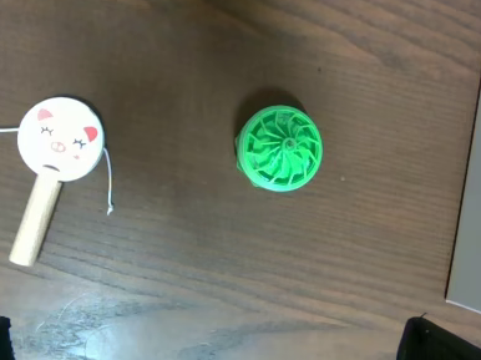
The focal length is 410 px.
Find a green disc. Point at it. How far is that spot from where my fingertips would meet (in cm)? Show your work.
Where the fingertips would meet: pixel (196, 339), depth ≈ 9.5 cm
Green disc: pixel (278, 141), depth ≈ 23.9 cm
Forward = object depth - fingertip depth = 23.9 - 9.5 = 14.4 cm
Right of the fingertips ≈ 4.7 cm
Down from the fingertips ≈ -6.6 cm
Total distance = √(forward² + right² + down²) = √(14.4² + 4.7² + (-6.6)²) = 16.5 cm
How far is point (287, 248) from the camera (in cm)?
27.0
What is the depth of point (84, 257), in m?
0.253
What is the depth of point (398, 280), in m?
0.281
